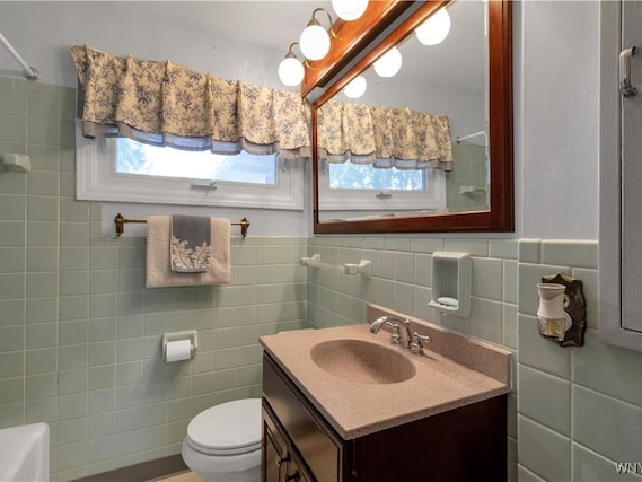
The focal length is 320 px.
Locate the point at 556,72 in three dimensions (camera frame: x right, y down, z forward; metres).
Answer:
(0.50, -0.36, 0.67)

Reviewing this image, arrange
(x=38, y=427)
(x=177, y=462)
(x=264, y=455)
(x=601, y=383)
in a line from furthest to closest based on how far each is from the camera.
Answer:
(x=177, y=462) > (x=38, y=427) > (x=264, y=455) > (x=601, y=383)

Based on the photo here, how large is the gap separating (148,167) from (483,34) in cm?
156

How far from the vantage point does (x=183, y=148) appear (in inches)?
63.6

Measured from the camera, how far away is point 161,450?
164 centimetres

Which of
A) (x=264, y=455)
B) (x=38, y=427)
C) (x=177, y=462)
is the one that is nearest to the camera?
(x=264, y=455)

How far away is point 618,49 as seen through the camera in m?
0.54

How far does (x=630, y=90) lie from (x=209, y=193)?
1.65m

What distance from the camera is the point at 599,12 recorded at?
1.91 feet

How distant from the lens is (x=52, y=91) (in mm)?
1451

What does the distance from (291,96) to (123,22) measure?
89cm

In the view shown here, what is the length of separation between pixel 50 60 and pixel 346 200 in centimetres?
152

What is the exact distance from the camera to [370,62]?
4.34ft

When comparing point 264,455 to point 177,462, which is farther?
point 177,462

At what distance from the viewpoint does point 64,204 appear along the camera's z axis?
4.81ft

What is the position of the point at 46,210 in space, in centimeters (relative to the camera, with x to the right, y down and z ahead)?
(-125, -14, 144)

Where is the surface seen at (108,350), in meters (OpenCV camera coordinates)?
(-1.04, 0.54, 1.55)

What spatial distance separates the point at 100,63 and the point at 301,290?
1522mm

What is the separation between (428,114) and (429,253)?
49 cm

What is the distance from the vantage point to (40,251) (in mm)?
1433

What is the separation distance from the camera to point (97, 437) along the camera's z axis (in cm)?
153

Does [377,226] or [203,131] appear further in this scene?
[203,131]
